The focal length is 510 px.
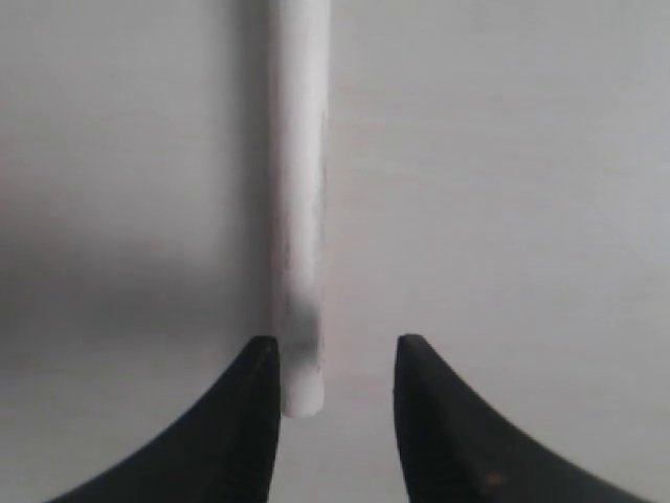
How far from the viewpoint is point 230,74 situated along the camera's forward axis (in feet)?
0.443

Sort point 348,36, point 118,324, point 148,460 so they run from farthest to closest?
point 118,324 > point 348,36 > point 148,460

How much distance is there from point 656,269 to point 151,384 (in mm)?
155

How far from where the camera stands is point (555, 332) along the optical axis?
0.509 ft

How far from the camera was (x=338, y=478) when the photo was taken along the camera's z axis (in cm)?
17.3

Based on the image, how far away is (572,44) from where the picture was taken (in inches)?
5.15

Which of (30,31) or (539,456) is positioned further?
(30,31)

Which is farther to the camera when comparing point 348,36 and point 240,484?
point 348,36

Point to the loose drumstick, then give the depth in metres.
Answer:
[298,188], 0.139 metres

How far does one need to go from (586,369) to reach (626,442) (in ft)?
0.102

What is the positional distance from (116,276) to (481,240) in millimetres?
107

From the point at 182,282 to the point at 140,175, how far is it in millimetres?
33

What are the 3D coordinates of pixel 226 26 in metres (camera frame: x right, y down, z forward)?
(-0.027, -0.052, 0.131)

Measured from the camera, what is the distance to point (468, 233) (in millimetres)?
146

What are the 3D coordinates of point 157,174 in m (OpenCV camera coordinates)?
(-0.049, -0.016, 0.144)

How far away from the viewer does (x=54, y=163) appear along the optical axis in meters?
0.143

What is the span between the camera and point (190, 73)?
5.32 inches

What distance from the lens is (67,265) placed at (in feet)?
0.501
